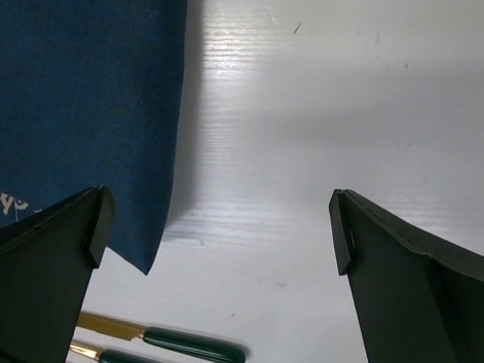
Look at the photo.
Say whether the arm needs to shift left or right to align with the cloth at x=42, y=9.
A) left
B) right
A
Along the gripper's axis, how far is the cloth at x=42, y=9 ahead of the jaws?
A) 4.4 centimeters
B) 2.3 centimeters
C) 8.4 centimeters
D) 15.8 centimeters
D
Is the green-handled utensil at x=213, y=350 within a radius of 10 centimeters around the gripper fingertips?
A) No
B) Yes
A
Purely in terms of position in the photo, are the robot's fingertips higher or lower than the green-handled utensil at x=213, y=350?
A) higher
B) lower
A
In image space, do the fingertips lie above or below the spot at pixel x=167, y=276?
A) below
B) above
B
